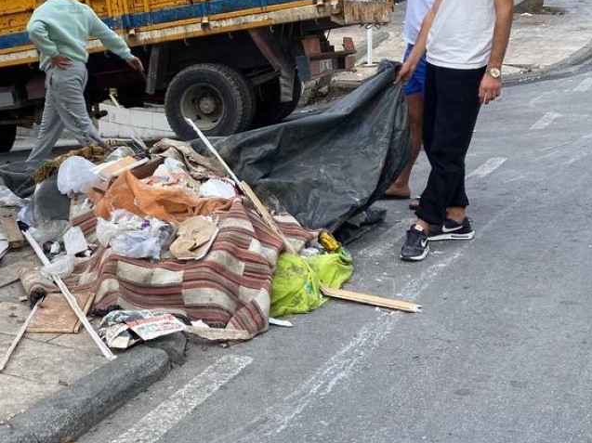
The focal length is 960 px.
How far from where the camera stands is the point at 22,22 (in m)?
9.85

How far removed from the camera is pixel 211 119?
9.66 metres

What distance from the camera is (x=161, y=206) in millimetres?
4972

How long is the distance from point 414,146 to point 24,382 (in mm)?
3441

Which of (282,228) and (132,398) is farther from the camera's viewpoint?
(282,228)

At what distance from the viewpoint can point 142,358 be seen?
4.01 m

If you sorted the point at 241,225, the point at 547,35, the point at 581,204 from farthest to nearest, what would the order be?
1. the point at 547,35
2. the point at 581,204
3. the point at 241,225

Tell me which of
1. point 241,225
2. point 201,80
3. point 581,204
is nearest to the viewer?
point 241,225

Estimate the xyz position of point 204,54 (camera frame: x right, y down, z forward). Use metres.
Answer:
(-0.92, -1.69, 9.62)

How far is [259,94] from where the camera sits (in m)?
9.79

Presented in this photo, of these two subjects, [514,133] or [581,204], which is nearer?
[581,204]

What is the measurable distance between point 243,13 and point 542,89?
522 centimetres

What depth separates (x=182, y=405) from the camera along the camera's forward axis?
12.4 ft

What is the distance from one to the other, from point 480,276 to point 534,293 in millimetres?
359

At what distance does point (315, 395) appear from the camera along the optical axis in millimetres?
3856

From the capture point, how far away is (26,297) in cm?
468

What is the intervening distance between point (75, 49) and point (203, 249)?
3.12 meters

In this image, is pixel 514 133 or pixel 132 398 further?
pixel 514 133

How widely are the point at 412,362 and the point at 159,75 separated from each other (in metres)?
6.29

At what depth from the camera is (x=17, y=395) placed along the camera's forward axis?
12.0 feet

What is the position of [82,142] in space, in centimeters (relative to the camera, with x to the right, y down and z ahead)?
(-167, -61, 741)

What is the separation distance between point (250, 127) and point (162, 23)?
1379 mm

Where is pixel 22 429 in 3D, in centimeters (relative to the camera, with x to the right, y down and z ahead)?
(-95, 72, 337)
